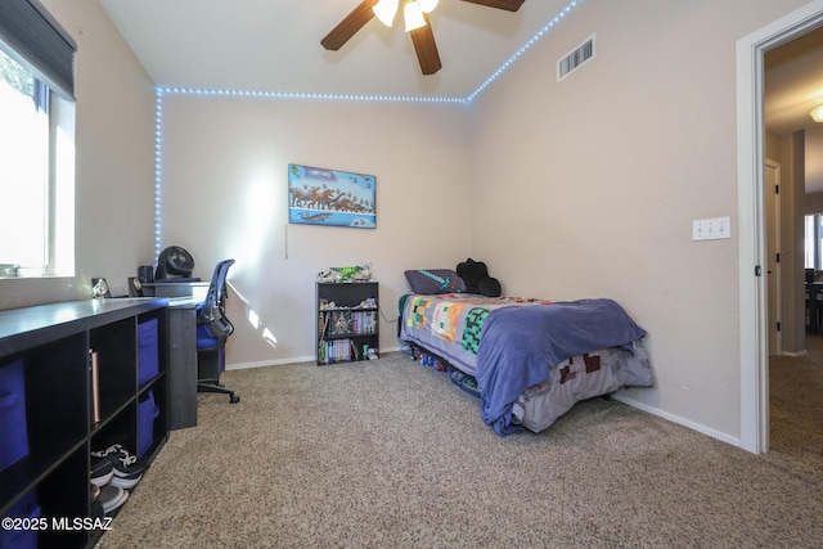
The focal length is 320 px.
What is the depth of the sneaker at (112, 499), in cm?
123.8
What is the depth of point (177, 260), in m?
2.738
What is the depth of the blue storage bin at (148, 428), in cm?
159.7
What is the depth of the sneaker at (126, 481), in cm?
132.9
